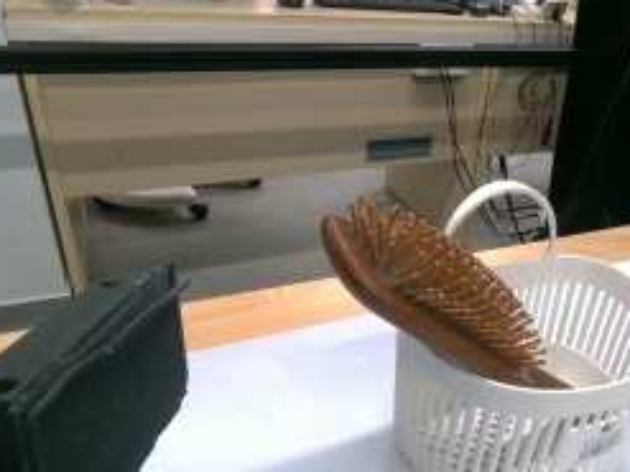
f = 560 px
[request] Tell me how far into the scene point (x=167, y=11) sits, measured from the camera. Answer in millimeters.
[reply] 1256 mm
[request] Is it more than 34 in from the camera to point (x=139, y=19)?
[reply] Yes
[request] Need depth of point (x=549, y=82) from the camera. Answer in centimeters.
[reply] 162.9 cm
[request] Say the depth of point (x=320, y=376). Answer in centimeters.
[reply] 39.7 cm
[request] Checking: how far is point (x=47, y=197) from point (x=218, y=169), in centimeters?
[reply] 39.3 cm
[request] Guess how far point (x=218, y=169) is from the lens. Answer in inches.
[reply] 58.3 in
